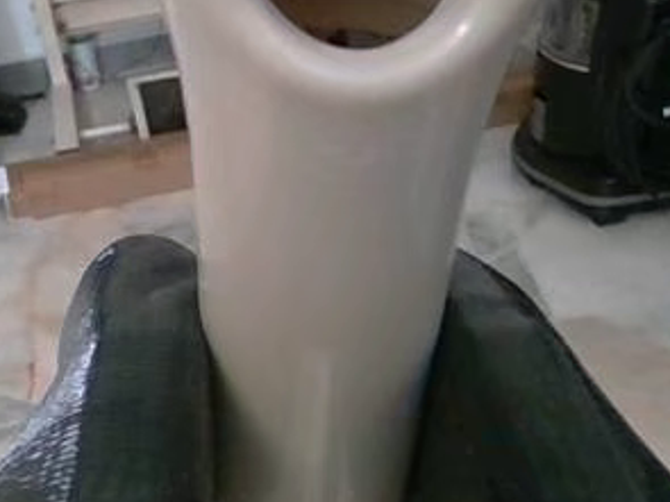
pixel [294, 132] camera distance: 6.1cm
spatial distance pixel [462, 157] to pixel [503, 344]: 1.8cm
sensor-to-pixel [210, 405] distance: 7.5cm
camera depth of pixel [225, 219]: 6.8cm
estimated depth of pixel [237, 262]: 7.0cm
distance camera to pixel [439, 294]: 7.6cm
